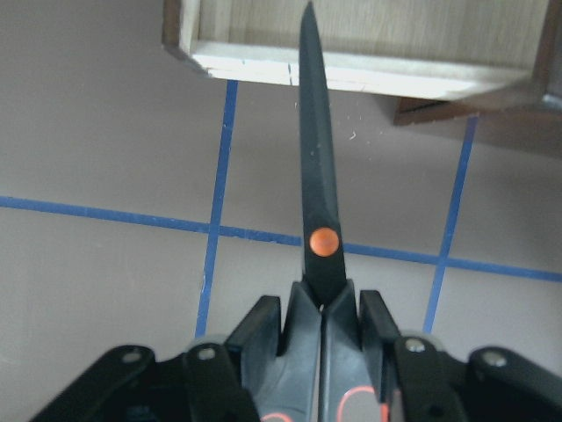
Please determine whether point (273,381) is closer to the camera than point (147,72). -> yes
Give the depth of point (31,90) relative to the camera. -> 0.368 m
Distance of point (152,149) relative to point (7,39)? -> 0.156 m
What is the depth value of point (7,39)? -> 0.360 m
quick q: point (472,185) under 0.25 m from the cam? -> no
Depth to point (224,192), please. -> 0.391 m
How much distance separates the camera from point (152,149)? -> 0.378 m
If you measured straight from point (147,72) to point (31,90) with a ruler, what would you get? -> 0.106 m
